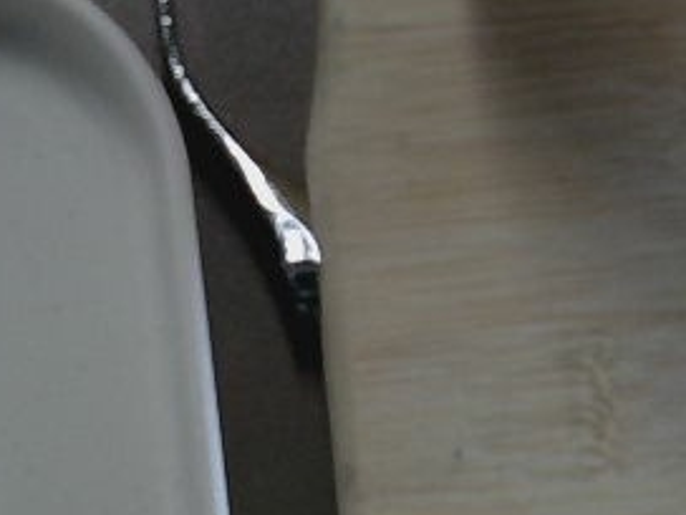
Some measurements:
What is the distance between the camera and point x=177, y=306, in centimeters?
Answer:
16.1 cm or so.
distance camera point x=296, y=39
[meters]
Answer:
Somewhere near 0.167 m.
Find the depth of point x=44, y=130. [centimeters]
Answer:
16.4 cm or so.
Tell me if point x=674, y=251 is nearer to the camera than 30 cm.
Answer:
Yes.
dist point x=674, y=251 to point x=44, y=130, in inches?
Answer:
About 3.4 in.
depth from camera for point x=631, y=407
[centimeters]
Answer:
Maybe 15.2 cm.
